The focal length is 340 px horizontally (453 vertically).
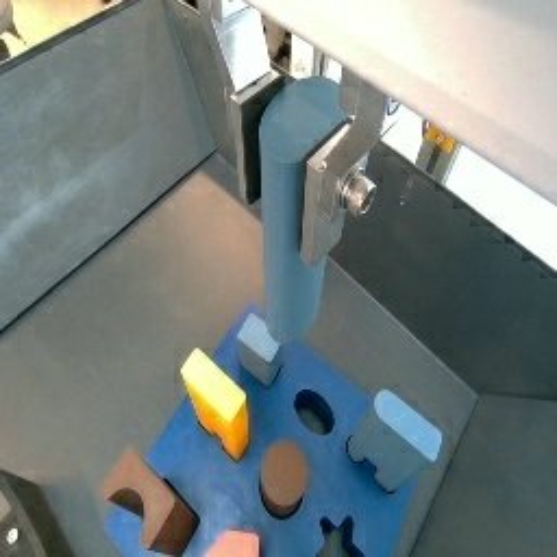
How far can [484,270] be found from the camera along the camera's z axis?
1.206ft

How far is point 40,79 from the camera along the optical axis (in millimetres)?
447

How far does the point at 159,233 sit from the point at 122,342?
13.9cm

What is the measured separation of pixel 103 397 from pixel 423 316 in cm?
40.9

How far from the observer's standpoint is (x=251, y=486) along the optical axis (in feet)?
1.08

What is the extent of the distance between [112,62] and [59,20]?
4.500 ft

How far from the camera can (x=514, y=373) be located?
0.38 metres

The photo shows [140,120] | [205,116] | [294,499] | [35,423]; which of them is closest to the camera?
[294,499]

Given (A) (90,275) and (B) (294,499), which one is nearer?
(B) (294,499)

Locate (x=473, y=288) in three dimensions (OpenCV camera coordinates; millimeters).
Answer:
(228, 8, 382)

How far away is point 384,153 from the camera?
40.1cm

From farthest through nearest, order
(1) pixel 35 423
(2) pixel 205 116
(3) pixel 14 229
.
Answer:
1. (2) pixel 205 116
2. (3) pixel 14 229
3. (1) pixel 35 423

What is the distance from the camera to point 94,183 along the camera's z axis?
491 mm

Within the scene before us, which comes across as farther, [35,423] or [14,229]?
[14,229]

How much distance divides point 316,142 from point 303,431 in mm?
283

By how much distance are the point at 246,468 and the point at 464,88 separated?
1.074ft

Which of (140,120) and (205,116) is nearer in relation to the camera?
(140,120)

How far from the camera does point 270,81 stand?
5.08 inches

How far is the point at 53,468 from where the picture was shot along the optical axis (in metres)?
0.38

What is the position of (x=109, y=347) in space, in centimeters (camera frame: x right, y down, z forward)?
(-21.1, 6.7, 44.0)

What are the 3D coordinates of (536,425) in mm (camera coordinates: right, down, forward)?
(279, 116, 355)

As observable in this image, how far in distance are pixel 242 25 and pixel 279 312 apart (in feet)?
0.33

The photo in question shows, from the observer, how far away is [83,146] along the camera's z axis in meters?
0.48
